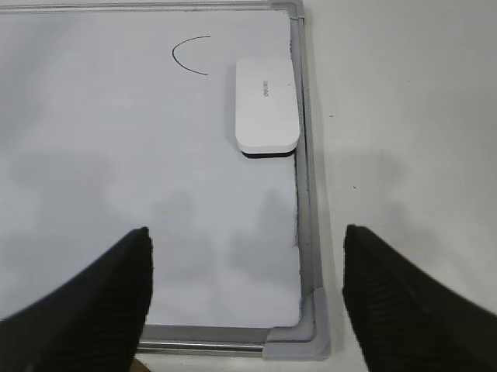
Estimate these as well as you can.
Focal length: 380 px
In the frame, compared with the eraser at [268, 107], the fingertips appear lower.
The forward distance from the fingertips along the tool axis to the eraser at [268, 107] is 25.5 cm.
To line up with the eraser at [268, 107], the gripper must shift right.
